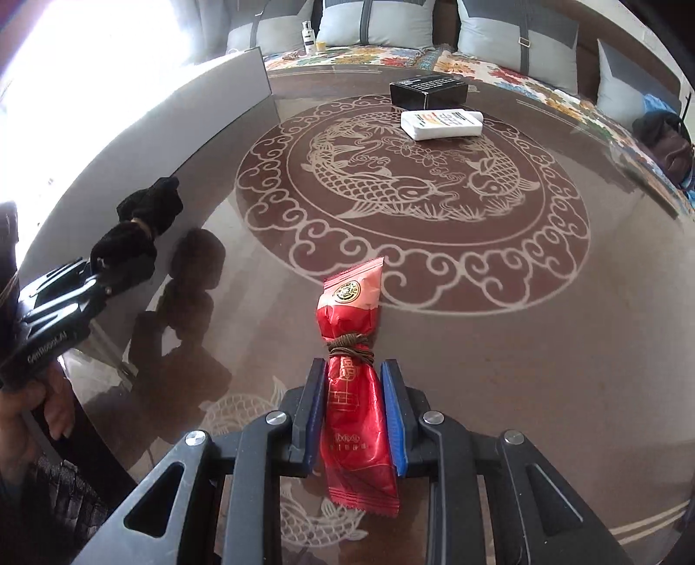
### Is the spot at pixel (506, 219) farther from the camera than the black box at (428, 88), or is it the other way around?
black box at (428, 88)

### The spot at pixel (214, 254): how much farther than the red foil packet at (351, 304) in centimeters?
7.2

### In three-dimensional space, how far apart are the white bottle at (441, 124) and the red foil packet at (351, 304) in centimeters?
23.0

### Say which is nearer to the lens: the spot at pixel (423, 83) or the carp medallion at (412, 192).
carp medallion at (412, 192)

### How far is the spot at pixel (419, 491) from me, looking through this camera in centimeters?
10.7

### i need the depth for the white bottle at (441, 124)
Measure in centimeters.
22.2

